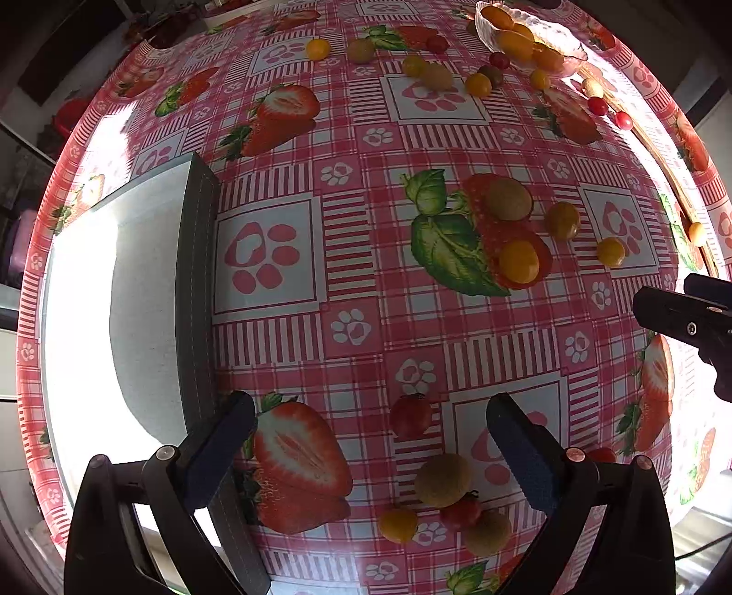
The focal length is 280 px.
Between the strawberry-print tablecloth at (x=357, y=256) and the pale yellow fruit at (x=442, y=480), the one closer to the camera is the pale yellow fruit.
Width-wise, the red fruit at (x=410, y=415) comes in at 2 cm.
The depth of the red fruit at (x=410, y=415) is 12 cm.
